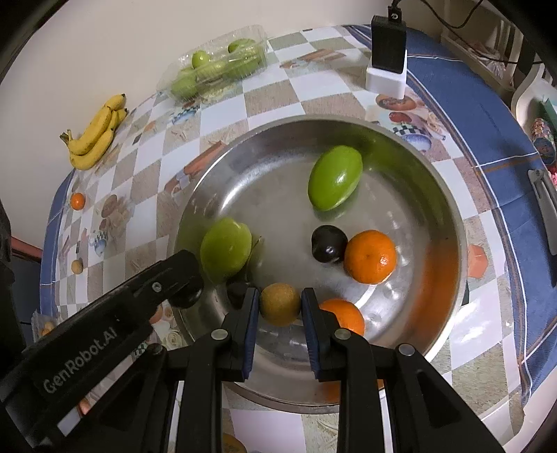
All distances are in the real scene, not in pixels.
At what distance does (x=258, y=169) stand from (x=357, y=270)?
127 millimetres

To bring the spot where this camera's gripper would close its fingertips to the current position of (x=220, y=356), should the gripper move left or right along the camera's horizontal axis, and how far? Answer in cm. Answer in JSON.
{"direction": "left", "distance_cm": 2.2}

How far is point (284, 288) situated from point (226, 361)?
5.9 cm

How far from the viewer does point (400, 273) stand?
0.14 meters

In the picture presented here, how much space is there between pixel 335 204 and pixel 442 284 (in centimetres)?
10.2

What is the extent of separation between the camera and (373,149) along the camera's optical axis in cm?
15.6

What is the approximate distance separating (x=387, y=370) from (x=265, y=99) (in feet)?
0.95

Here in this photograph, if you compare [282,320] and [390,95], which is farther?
[390,95]

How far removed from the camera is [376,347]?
7.0cm

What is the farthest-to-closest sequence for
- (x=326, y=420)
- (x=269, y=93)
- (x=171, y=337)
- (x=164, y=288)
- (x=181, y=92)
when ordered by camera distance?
(x=181, y=92) > (x=269, y=93) > (x=171, y=337) > (x=326, y=420) > (x=164, y=288)

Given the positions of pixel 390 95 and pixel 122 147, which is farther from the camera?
pixel 122 147

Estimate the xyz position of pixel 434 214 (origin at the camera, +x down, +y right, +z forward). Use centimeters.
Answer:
(-1.9, 12.0, 13.0)

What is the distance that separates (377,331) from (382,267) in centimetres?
5.5

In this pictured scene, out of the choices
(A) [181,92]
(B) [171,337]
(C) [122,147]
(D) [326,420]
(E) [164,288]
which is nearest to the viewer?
(E) [164,288]

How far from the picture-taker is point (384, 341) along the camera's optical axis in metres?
0.13

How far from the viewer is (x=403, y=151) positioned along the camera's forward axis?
137 millimetres

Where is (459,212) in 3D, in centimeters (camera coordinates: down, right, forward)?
(-1.9, 13.0, 11.1)

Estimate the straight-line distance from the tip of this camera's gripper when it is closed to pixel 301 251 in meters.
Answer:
0.05

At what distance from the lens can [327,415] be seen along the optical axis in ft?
0.41

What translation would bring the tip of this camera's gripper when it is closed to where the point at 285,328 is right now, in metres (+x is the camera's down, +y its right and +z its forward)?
(0.033, 0.005, 0.028)

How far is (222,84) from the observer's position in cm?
26.1

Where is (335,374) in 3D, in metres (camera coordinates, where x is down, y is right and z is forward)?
(0.048, 0.021, 0.064)

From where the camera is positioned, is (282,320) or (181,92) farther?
(181,92)

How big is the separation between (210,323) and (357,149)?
194 mm

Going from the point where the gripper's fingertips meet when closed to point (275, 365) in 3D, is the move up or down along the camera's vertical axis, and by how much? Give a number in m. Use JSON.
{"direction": "down", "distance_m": 0.062}

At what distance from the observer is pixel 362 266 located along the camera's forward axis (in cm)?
12.6

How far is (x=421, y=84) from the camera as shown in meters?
0.18
